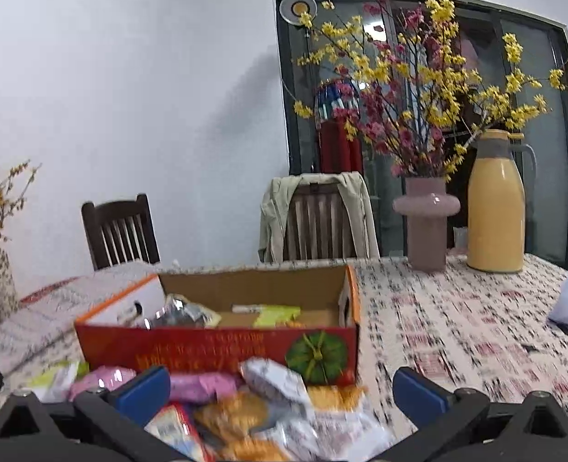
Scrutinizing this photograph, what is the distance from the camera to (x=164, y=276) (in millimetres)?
556

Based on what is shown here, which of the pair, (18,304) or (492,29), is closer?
(18,304)

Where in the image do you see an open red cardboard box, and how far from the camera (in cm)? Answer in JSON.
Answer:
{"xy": [208, 352], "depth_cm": 31.2}

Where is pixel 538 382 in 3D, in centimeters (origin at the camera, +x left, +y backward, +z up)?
(-26.5, -25.2, -14.1)

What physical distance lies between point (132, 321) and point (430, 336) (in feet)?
1.36

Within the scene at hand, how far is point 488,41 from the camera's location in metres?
2.20

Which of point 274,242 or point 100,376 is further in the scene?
point 274,242

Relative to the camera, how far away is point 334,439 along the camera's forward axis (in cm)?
19.8

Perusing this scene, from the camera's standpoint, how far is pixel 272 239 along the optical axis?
62.55 inches

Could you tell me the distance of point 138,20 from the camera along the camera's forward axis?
1409 mm

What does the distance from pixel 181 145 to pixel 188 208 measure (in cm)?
38.1

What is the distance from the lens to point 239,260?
2.14 meters

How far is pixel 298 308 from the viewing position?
48.4 cm

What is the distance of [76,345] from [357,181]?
4.377ft

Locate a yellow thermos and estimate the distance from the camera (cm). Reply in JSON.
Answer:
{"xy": [495, 205], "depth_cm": 62.6}

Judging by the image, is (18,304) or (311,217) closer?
(18,304)

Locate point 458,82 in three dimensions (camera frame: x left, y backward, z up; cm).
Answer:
(-34.6, -58.2, 31.6)

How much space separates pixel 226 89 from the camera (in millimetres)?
2044

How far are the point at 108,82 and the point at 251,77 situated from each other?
1.07 m
